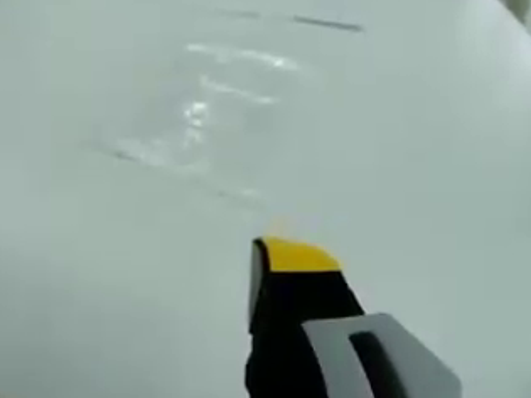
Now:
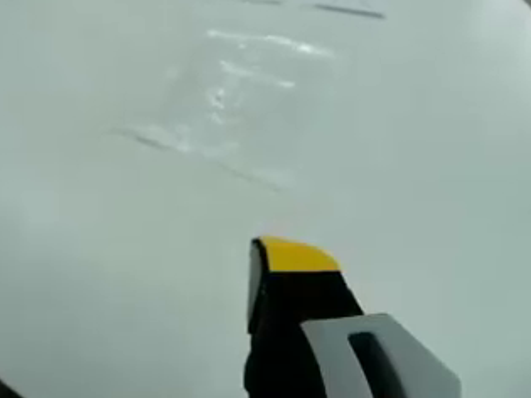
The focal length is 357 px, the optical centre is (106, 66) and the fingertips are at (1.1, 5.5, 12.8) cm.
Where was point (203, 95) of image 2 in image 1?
[181, 110]
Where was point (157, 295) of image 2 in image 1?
[136, 307]
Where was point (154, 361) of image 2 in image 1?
[134, 370]
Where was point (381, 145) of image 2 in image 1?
[360, 160]
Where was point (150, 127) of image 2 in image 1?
[128, 141]
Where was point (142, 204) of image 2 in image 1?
[119, 218]
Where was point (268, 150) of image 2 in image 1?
[245, 166]
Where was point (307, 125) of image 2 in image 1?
[285, 140]
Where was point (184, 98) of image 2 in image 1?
[163, 112]
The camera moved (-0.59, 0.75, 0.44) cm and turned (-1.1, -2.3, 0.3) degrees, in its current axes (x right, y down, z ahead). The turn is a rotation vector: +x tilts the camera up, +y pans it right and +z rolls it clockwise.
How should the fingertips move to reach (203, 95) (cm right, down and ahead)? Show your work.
Same point in image 1: (181, 110)
Lens distortion: small
Without the rotation = (181, 110) rotated by (1.1, 2.3, -0.3) degrees = (196, 103)
Disparity in y = 103 - 95 = 8 px, too small to triangulate
Depth by eye ≈ 36.0 cm
Right of the camera ≈ 10.1 cm
Down from the camera ≈ 3.0 cm
From the fingertips = (right, down, depth) - fingertips = (10.1, 3.0, 36.0) - (1.1, 5.5, 12.8) = (9.0, -2.5, 23.2) cm
Would the fingertips close on that exact spot? no
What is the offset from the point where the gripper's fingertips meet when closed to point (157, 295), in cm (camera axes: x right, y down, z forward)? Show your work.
Same point in image 1: (136, 307)
Lens distortion: too large to triangulate
Depth by eye ≈ 19.1 cm
Right of the camera ≈ 3.3 cm
Down from the camera ≈ 14.6 cm
From the fingertips = (right, down, depth) - fingertips = (3.3, 14.6, 19.1) - (1.1, 5.5, 12.8) = (2.2, 9.1, 6.3) cm
Would the fingertips close on that exact spot? no
